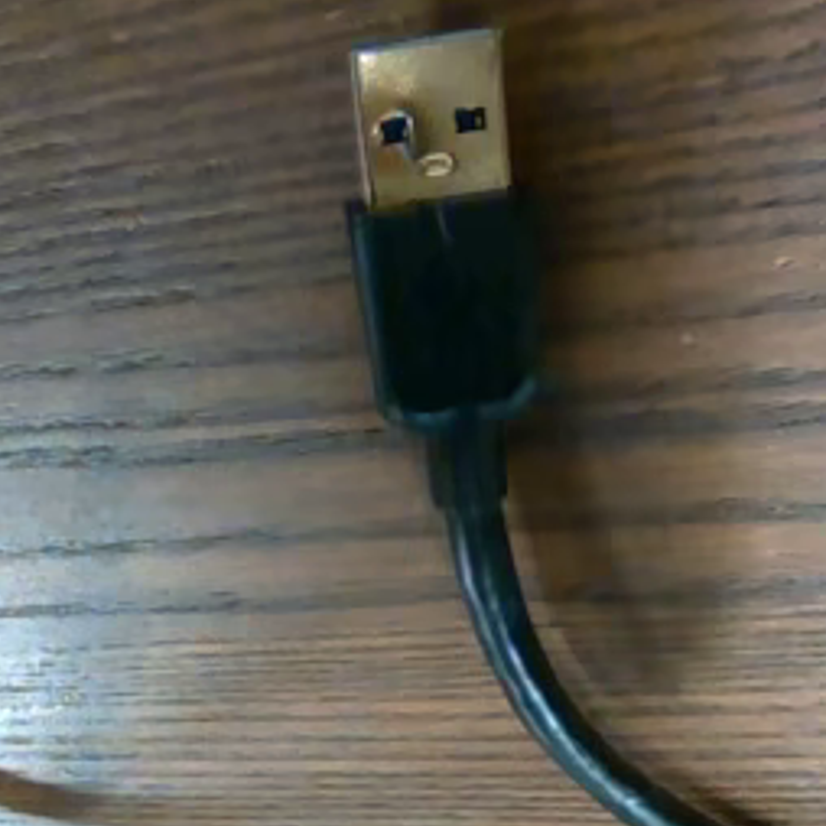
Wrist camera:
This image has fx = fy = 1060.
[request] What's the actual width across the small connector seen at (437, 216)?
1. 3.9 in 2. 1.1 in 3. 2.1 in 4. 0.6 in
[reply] 4.
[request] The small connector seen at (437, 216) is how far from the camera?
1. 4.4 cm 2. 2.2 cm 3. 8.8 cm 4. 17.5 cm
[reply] 3.
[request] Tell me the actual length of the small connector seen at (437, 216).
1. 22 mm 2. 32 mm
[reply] 2.
